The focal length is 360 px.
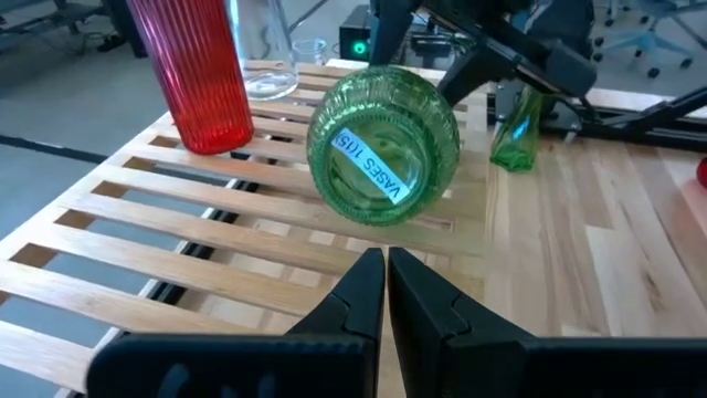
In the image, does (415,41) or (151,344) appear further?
(415,41)

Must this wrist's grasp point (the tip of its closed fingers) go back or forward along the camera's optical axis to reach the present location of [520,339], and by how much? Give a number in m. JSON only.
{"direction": "back", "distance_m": 0.071}

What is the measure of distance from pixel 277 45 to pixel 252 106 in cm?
5.7

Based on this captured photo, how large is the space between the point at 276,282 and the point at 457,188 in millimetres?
123

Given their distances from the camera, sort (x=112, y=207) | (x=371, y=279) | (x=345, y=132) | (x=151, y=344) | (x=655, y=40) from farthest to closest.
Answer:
(x=655, y=40), (x=112, y=207), (x=345, y=132), (x=371, y=279), (x=151, y=344)

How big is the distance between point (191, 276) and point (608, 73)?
3.175 metres

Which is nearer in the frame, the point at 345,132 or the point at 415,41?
the point at 345,132

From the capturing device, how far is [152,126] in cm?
27.5

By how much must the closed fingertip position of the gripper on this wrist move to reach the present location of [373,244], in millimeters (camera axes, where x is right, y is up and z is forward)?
(0, -4, 87)

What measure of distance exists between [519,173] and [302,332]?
504 mm

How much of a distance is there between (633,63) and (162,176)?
3.430 metres

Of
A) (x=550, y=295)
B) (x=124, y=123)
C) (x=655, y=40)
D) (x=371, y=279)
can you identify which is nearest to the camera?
(x=371, y=279)

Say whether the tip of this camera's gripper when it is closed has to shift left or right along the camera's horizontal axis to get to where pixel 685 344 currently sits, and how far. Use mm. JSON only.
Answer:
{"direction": "right", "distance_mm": 23}

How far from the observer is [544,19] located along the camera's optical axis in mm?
458

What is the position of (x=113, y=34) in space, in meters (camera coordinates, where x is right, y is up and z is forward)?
(-2.102, 1.449, 3.065)

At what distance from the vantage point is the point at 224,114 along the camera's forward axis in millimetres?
238

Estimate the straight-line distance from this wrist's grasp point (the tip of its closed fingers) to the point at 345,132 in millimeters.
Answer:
66

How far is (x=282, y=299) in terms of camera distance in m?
0.166

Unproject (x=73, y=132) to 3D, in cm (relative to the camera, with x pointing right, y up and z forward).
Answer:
(-170.1, 42.1, 213.1)

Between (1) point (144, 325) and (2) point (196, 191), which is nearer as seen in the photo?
(1) point (144, 325)

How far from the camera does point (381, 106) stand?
0.495 ft

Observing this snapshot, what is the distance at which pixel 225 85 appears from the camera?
231 mm

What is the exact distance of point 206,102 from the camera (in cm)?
22.8

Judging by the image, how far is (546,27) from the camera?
1.506 feet

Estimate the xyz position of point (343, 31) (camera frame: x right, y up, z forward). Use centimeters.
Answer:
(-7.3, 97.5, 203.9)

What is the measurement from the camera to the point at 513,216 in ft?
1.442

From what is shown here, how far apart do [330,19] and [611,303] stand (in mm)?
3667
